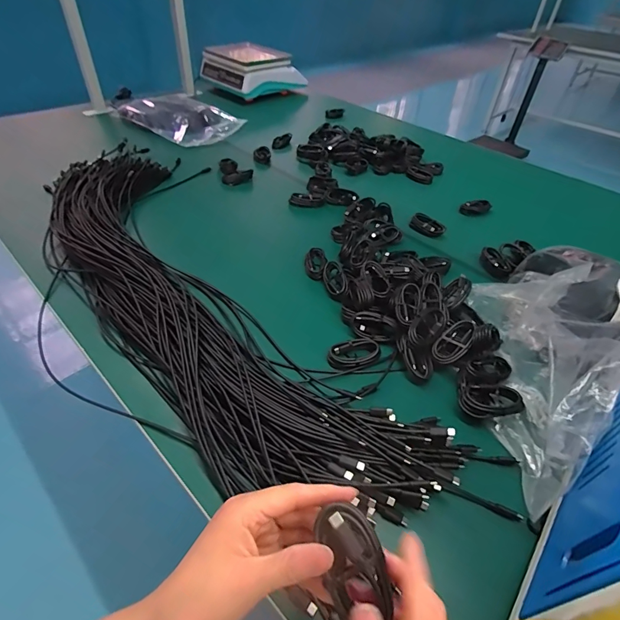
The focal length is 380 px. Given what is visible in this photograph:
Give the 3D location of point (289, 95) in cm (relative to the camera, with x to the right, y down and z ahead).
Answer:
(-7.2, -74.0, 130.6)

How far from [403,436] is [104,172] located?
79.0 centimetres

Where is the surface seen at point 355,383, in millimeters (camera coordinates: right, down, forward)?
(62, 100, 516)

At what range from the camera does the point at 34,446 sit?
1251mm

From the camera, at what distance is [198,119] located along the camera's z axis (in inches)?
41.99

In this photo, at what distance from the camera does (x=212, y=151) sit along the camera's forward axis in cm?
100.3

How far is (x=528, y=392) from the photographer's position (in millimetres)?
485

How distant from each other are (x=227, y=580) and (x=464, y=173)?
3.394 ft

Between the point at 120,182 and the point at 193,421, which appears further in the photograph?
the point at 120,182

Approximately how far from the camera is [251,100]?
127.9 centimetres

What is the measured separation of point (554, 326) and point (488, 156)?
2.415 ft

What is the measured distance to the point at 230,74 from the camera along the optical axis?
1.290m

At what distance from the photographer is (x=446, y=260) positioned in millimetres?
703

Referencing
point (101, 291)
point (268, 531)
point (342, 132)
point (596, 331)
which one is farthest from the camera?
point (342, 132)

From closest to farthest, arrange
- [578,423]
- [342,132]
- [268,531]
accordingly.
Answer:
1. [268,531]
2. [578,423]
3. [342,132]

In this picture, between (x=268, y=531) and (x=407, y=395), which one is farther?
(x=407, y=395)

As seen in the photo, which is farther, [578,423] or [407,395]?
[407,395]

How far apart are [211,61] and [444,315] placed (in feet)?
4.190

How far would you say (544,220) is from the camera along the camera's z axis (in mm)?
861

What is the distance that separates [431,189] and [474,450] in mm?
695

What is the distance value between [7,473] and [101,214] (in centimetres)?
103.7

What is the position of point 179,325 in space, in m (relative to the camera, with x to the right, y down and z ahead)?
(-0.172, 0.020, 0.499)

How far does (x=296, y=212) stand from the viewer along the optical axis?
828 millimetres
